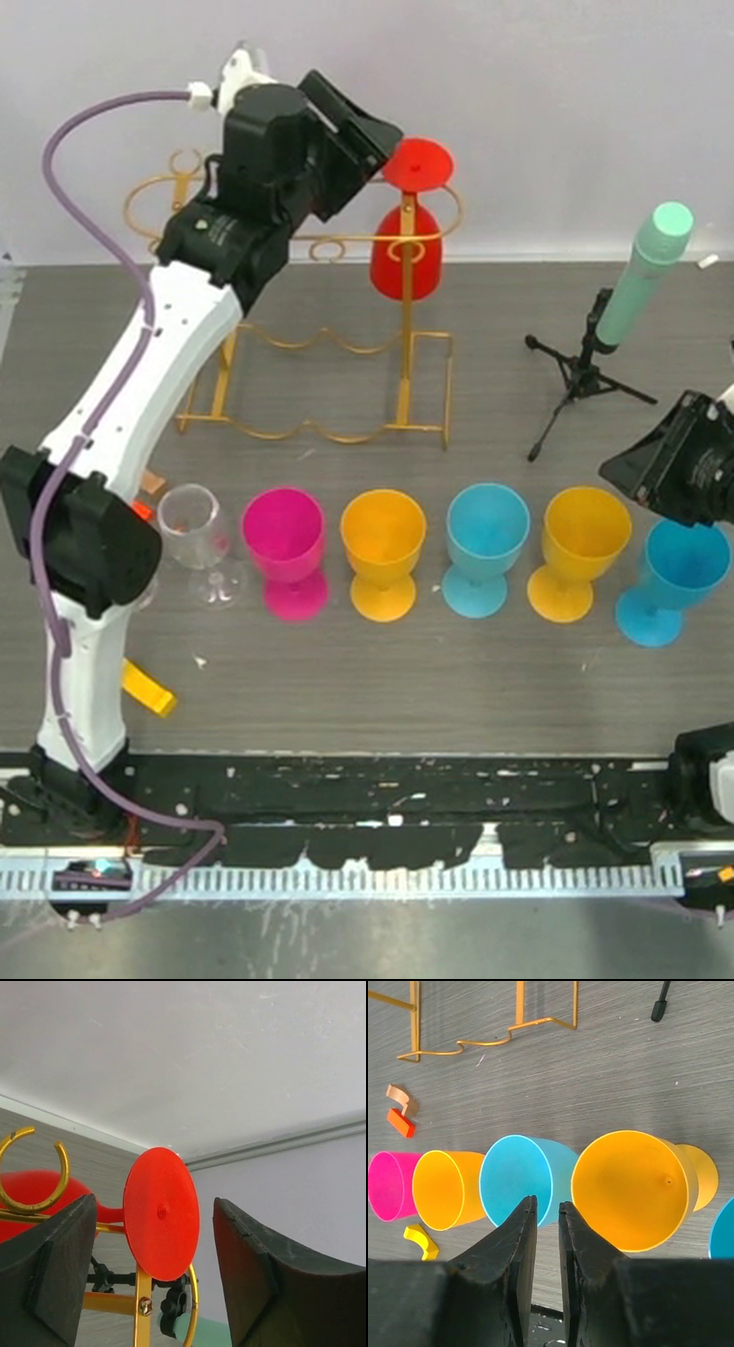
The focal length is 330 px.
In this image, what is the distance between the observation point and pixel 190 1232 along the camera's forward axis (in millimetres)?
204

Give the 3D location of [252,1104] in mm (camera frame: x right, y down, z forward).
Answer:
(122, -106, 592)

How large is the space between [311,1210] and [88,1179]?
0.463 m

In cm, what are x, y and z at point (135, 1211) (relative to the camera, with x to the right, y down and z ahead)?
(-2.5, 2.5, 16.9)

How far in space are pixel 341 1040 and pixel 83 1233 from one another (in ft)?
1.439

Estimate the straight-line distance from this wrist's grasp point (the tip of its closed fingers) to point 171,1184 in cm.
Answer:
5.1

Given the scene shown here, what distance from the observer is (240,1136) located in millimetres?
740

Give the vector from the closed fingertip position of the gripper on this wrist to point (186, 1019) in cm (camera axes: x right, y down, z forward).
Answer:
(1.8, -18.5, 22.9)

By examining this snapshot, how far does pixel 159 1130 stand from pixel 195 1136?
0.090m

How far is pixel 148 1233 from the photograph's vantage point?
175mm

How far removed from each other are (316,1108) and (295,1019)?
0.273 meters

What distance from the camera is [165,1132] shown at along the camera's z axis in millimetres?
692

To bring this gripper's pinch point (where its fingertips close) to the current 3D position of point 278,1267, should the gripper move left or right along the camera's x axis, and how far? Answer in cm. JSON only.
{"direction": "right", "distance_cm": 3.5}

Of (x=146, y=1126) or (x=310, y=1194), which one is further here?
(x=310, y=1194)

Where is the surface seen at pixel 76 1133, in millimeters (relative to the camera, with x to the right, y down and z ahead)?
(-194, -55, 587)

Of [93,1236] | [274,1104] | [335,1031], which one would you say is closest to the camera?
[93,1236]

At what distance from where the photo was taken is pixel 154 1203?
0.183 metres

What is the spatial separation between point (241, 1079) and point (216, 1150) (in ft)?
1.061

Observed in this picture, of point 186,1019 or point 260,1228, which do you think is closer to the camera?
point 260,1228

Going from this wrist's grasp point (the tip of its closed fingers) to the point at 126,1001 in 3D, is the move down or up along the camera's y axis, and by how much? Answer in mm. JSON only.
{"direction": "up", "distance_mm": 191}

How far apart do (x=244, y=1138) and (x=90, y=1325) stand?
1.607 feet

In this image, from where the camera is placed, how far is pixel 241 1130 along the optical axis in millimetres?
708

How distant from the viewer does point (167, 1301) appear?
406 mm

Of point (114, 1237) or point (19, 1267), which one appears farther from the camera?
point (114, 1237)

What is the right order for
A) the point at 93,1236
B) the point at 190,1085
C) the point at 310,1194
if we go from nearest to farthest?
the point at 93,1236
the point at 190,1085
the point at 310,1194

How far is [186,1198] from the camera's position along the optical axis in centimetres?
20.8

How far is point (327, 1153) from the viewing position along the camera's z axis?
72.0 cm
